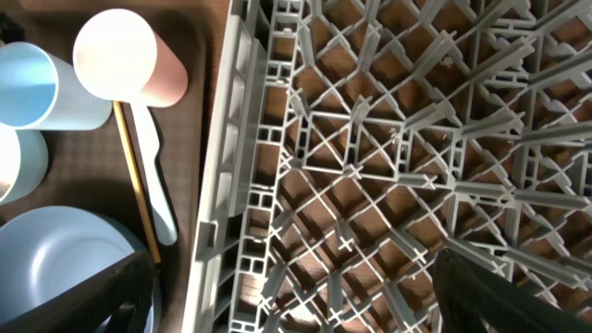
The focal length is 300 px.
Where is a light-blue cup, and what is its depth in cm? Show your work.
Location: (30, 98)
Endpoints: (55, 57), (55, 129)
Span in pixels = 129 - 57 = 72 px
Actual span ≈ 6.6 cm
Depth = focal length * actual span / span in pixels = 300 * 6.6 / 72 = 27.5 cm
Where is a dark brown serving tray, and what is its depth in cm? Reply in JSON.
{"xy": [87, 183], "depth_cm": 34.3}
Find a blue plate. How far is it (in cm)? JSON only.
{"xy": [62, 241], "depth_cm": 33.3}
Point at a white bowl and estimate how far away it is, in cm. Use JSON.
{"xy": [23, 147], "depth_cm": 31.6}
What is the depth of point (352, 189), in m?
0.30
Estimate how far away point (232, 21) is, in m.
0.23
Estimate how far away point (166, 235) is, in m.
0.33
